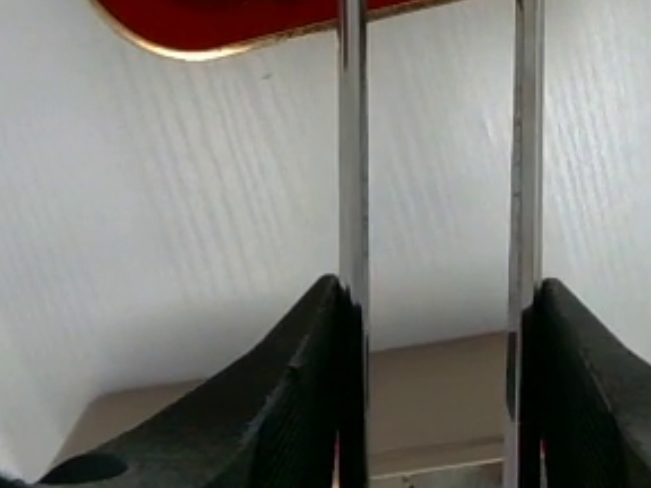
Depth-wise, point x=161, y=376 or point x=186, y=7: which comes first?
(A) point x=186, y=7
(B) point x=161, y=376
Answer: A
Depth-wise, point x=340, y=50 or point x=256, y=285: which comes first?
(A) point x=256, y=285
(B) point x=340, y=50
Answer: B
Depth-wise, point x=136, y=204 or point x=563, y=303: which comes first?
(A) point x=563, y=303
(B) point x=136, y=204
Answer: A
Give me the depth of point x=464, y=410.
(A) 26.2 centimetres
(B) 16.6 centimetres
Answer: A
